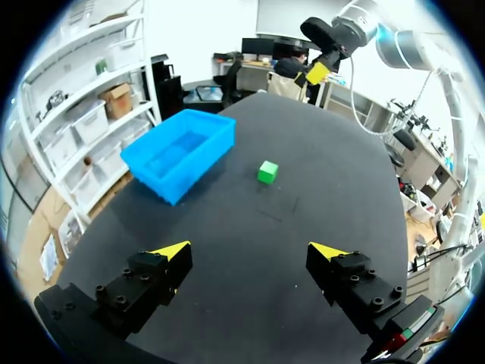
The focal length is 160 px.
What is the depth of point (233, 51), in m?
2.049
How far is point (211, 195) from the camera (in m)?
0.293
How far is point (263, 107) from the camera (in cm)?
59.1
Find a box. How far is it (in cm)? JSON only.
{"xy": [200, 167], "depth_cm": 30.8}
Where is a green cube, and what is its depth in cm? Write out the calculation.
Pixel: (267, 171)
Edges: (264, 183), (270, 163)
Span in pixels = sqrt((270 - 264)^2 + (183 - 163)^2) = 21 px
Real span ≈ 4.2 cm
Distance from the camera = focal length * real span / span in pixels = 160 * 4.2 / 21 = 32.0 cm
